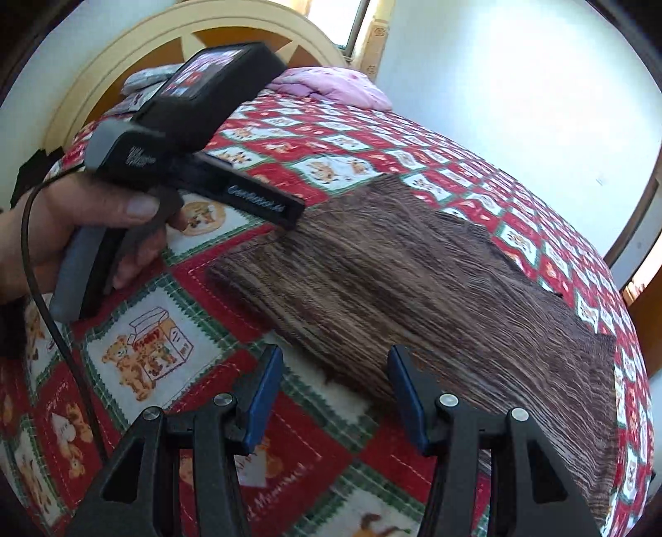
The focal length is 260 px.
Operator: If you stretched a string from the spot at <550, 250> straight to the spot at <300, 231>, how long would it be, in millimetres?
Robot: They're about 492 millimetres apart.
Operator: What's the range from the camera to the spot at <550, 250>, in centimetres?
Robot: That's 36.5 centimetres.
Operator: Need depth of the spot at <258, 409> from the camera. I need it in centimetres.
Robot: Approximately 7.5 centimetres.
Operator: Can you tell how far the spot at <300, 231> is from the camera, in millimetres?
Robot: Its depth is about 187 millimetres.
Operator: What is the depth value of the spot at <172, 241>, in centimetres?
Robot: It's 16.4 centimetres away.
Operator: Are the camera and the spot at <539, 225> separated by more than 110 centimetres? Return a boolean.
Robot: false
